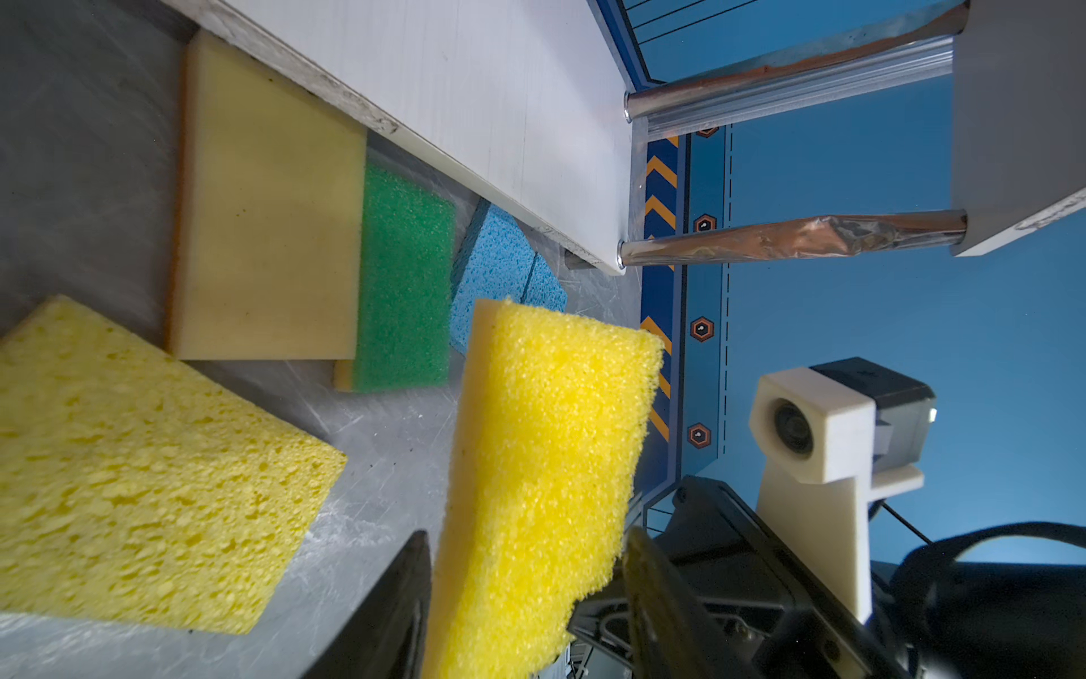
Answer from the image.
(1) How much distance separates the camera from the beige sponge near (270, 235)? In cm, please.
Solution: around 16.1 centimetres
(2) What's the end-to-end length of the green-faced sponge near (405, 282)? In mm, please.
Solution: around 114 millimetres
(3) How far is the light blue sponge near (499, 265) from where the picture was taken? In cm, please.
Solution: around 31.6 centimetres
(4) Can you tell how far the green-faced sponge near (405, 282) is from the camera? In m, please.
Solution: around 0.224 metres
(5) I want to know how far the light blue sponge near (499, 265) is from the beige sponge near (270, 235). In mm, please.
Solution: around 177 millimetres
